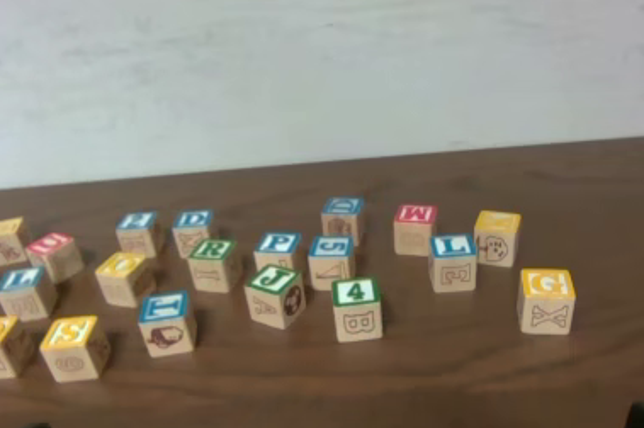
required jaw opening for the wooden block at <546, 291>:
3.3 cm.
